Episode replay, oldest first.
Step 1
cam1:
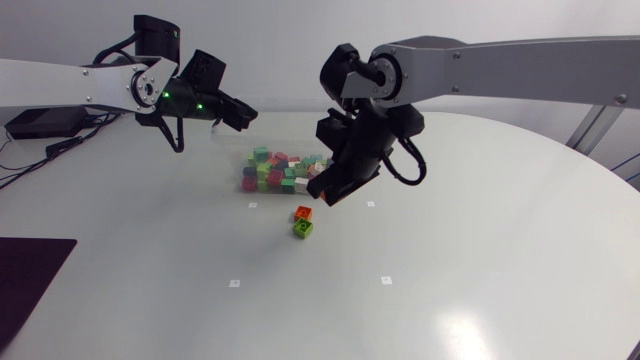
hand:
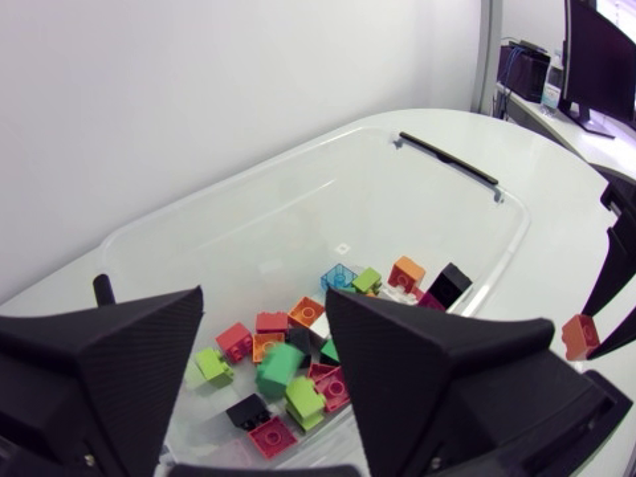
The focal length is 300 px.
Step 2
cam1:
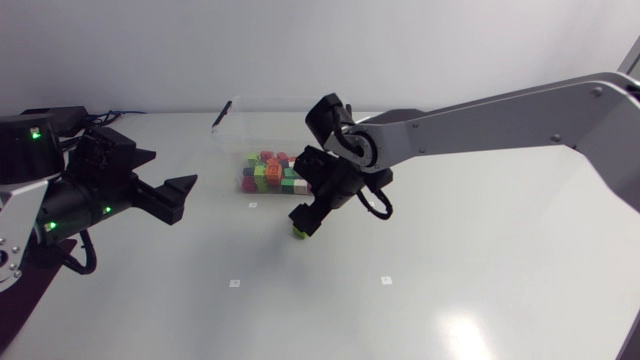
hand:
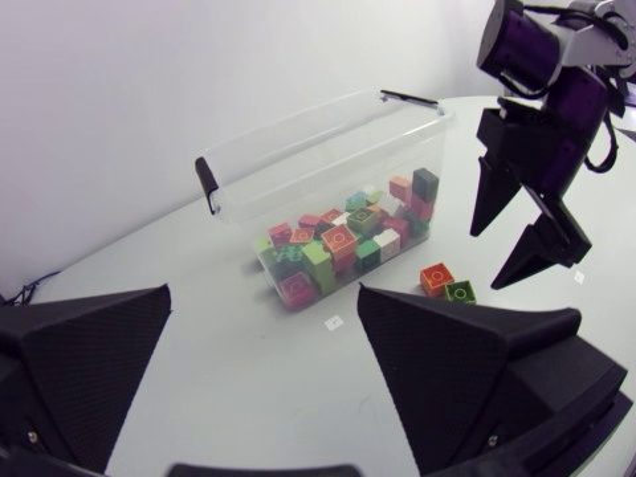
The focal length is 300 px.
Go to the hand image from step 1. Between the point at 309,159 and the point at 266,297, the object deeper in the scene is the point at 266,297.
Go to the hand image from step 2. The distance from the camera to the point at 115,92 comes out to 17.5 inches.
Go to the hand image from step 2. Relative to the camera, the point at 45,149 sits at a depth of 16.0 inches.
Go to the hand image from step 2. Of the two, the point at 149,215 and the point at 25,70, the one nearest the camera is the point at 25,70.
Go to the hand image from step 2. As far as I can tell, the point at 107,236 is 22.7 inches from the camera.
